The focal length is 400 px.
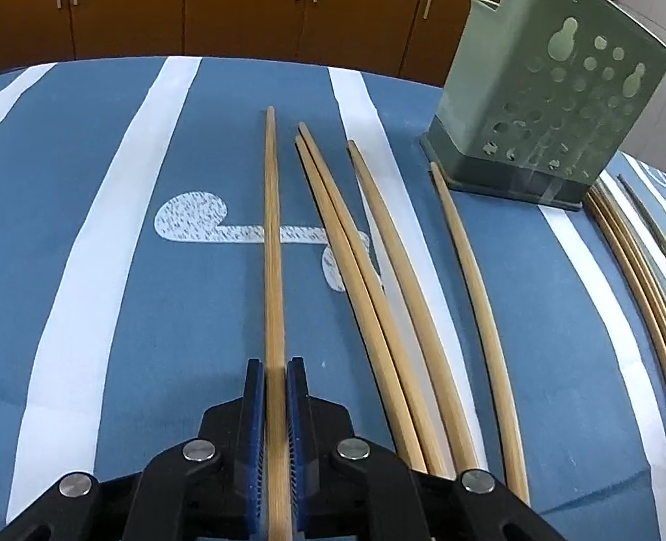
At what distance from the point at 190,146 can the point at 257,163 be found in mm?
39

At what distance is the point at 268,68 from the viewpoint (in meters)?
0.284

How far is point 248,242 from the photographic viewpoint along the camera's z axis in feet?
0.546

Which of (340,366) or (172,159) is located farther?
(172,159)

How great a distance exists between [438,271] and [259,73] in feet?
0.665

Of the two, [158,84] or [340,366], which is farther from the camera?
[158,84]

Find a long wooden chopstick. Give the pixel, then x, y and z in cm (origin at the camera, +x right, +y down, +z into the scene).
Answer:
(273, 253), at (-2.4, -0.7, 16.2)

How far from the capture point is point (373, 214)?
7.69 inches

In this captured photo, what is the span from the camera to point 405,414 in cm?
12.7

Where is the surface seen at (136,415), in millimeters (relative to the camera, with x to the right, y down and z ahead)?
(-60, 46, 109)

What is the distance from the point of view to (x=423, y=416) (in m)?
0.130

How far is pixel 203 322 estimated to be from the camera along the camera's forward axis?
13.7 cm

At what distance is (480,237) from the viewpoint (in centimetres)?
20.7

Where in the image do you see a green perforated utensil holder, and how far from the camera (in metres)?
(547, 109), 0.189 metres

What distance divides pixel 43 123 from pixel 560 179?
0.337m

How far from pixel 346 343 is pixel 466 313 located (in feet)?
0.194

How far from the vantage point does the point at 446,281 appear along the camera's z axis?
178 mm

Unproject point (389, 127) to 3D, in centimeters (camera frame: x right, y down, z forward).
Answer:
(4.1, -9.6, 26.0)

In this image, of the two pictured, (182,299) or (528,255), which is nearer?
(182,299)
